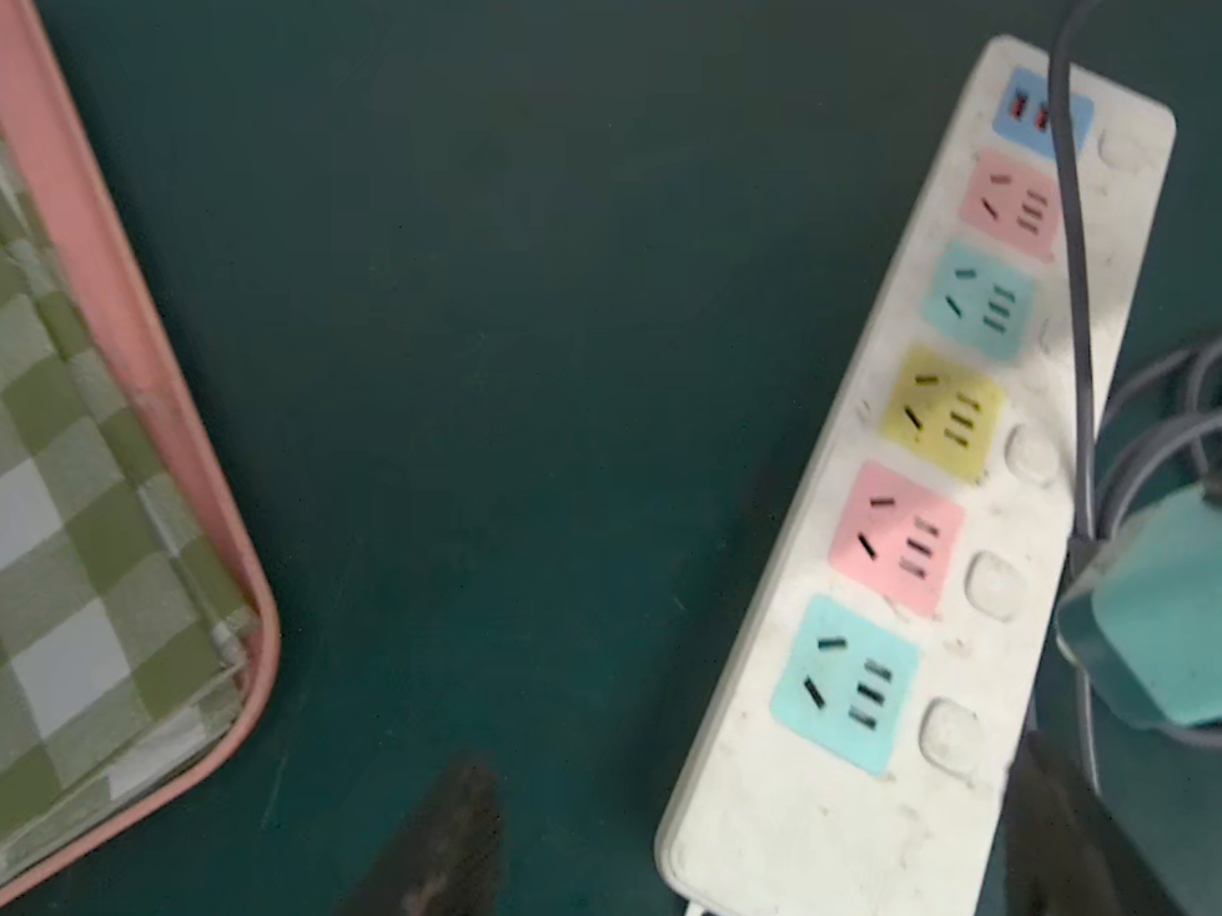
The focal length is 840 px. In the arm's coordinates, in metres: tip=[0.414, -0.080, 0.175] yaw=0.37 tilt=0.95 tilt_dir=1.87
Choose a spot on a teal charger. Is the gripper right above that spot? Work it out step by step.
Teal charger: at (1220, 602)
Where the gripper would land: (657, 803)
Offset right in the image ≈ 0.086 m
Offset up in the image ≈ 0.029 m
Image right, in the arm's axes = (cos(yaw), sin(yaw)) = (cos(0.37), sin(0.37)) = (0.932, 0.362)
Image up, in the arm's axes = (-sin(yaw), cos(yaw)) = (-0.362, 0.932)
Move = offset right * image right + offset up * image up = 0.086 * (0.932, 0.362) + 0.029 * (-0.362, 0.932) = (0.070, 0.058) m
Target = tip + move = (0.414, -0.080) + (0.070, 0.058) = (0.484, -0.022) m
Distance to move = sqrt(0.070^2 + 0.058^2) = 0.091 m
Lined up (within 0.02 m)? 0.091 >= 0.02, so no
